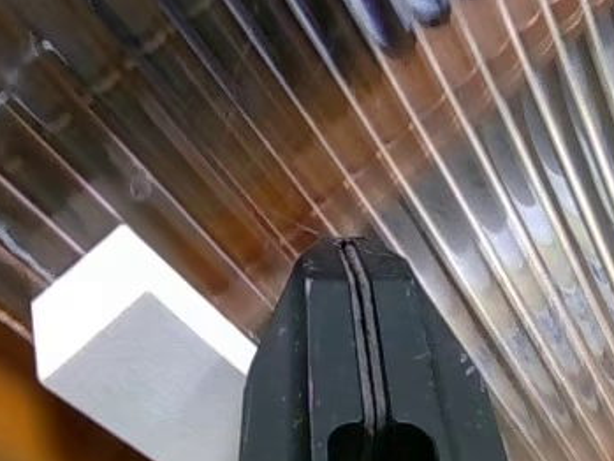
From this vantage point, how far off is the point at (606, 389), in centimetres?
Answer:
Roughly 19.6 cm
Hey, which is nearer the camera, the point at (76, 356) or the point at (81, 203)?
Answer:
The point at (76, 356)
Which is farther out, the point at (560, 343) or the white handle at (132, 351)?
Answer:
The point at (560, 343)
